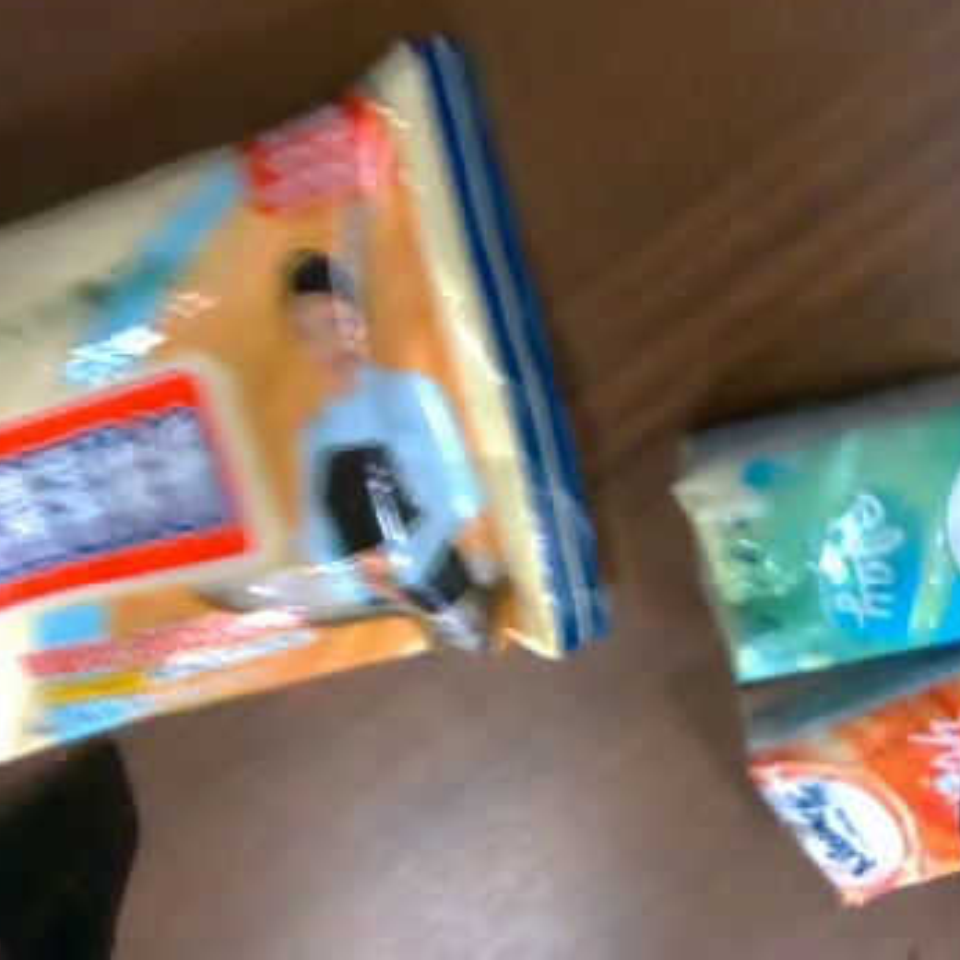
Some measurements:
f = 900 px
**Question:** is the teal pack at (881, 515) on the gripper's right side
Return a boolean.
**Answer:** True

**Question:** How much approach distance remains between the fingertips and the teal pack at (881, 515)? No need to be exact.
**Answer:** 9 cm.

